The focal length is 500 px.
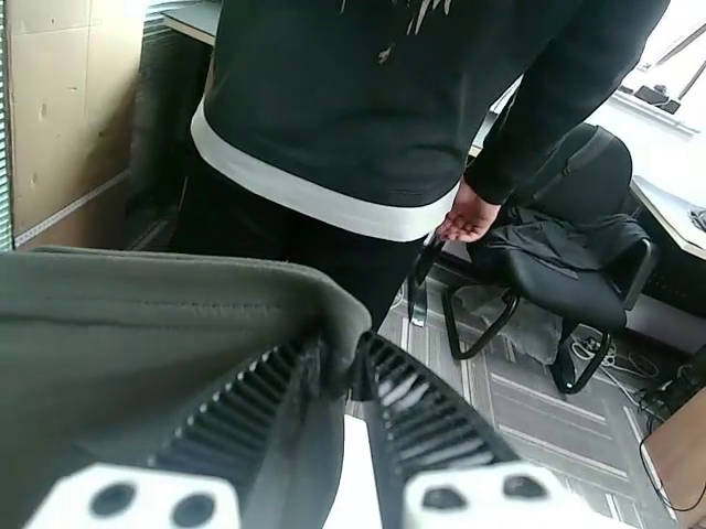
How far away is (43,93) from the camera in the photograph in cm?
112.8

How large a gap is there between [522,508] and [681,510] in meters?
1.823

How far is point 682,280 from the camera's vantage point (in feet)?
6.475

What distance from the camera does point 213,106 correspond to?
0.578 m

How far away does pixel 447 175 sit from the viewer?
603mm

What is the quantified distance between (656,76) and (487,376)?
4.280ft

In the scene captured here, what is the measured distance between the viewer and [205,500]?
7.2 cm

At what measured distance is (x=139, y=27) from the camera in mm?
1396

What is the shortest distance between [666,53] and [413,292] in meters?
1.293

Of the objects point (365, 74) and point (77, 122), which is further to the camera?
point (77, 122)

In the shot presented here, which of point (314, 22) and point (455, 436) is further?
point (314, 22)

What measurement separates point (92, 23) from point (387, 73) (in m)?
1.045

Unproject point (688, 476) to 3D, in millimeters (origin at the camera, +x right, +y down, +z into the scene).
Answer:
(982, 642, 1503)

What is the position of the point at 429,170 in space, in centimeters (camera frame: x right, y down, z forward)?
(7.6, -11.1, 58.3)

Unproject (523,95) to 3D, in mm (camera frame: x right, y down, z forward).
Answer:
(185, -198, 581)

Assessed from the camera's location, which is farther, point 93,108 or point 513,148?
point 93,108

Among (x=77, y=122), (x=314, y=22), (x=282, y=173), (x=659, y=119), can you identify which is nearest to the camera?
(x=314, y=22)

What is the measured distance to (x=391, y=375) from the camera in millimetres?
110

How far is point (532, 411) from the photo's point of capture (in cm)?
166.1

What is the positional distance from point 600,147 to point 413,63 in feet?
4.778

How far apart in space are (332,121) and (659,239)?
1.662 metres

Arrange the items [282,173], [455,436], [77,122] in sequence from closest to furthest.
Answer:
[455,436] < [282,173] < [77,122]

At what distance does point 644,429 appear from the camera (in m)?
1.797
